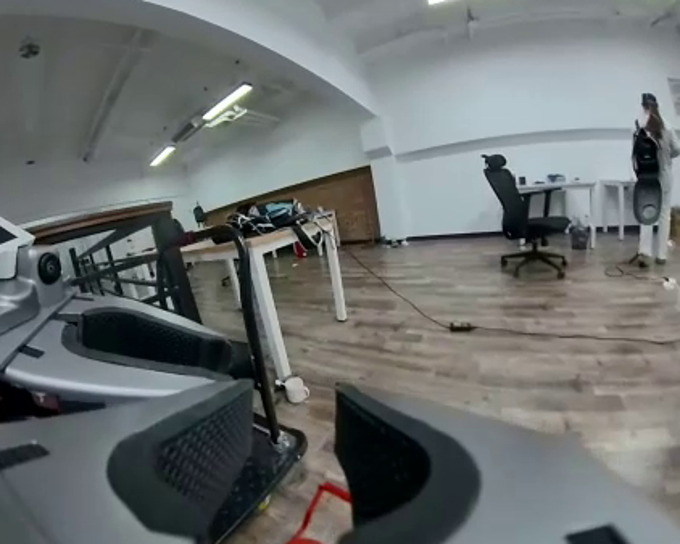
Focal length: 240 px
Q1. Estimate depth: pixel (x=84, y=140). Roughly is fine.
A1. It's 115 in away.

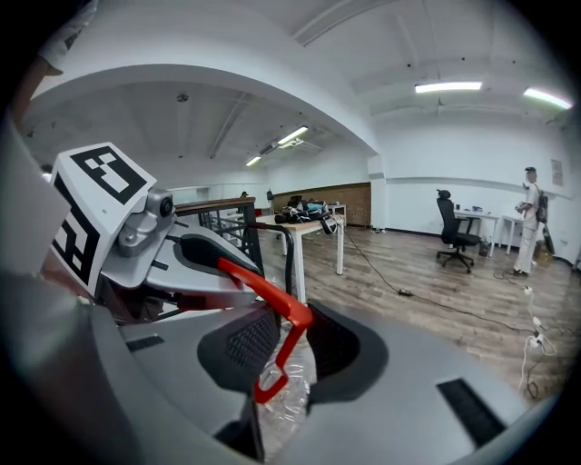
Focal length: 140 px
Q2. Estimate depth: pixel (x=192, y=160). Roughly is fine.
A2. It's 186 in away.

